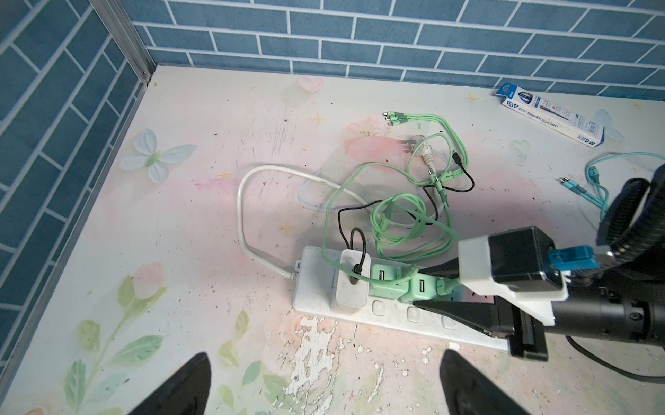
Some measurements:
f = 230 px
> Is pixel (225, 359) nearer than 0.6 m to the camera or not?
yes
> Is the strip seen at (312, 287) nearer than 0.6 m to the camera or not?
yes
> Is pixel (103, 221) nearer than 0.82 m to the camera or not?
yes
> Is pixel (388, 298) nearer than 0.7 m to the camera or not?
yes
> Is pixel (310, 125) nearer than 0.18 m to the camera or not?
no
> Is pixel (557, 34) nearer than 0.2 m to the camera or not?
no
